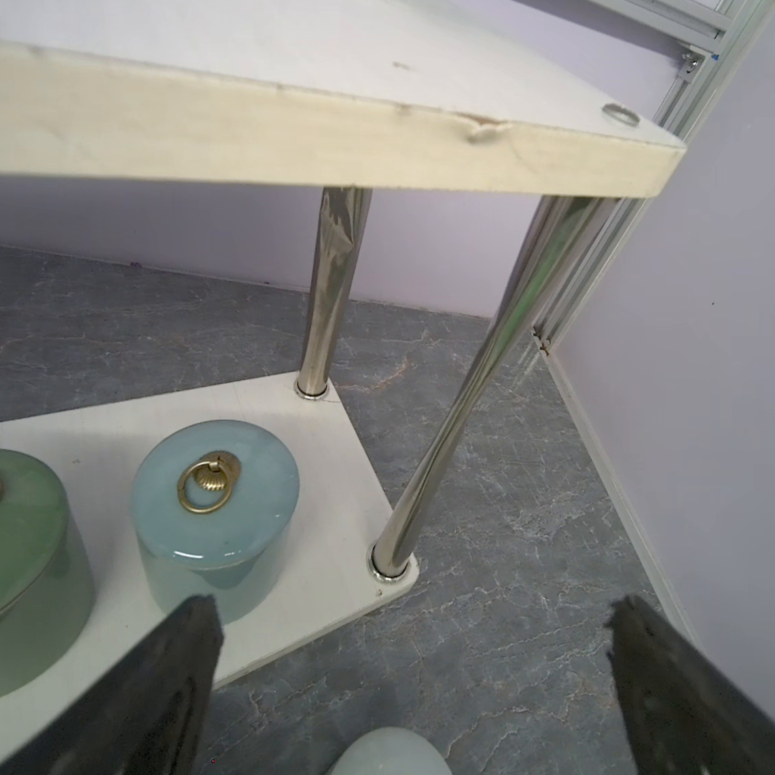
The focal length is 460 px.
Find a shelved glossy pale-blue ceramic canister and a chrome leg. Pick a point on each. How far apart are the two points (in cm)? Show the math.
Shelved glossy pale-blue ceramic canister: pixel (217, 483), depth: about 22.6 cm
Chrome leg: pixel (570, 217), depth: about 14.8 cm
Offset in the image plane: about 17.7 cm
Depth offset = 22.6 - 14.8 = 7.8 cm
Straight-line distance = sqrt(offset in the image plane^2 + depth offset^2) = sqrt(17.7^2 + 7.8^2) = 19.3 cm
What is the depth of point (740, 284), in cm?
45.7
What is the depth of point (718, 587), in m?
0.448
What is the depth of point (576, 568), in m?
0.456
